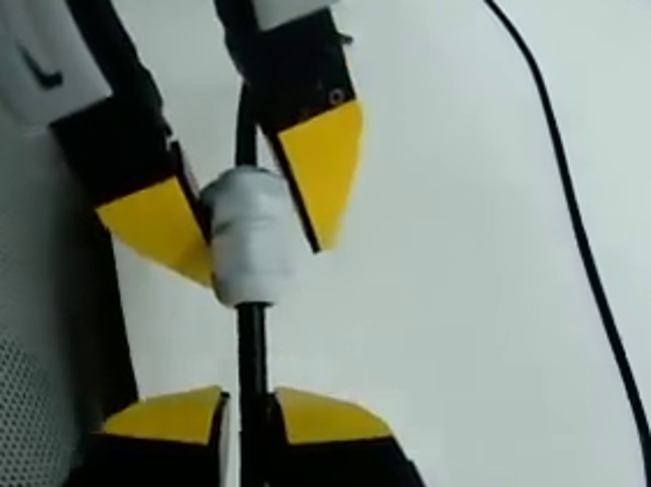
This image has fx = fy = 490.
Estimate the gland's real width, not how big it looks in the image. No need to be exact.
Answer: ~21 mm
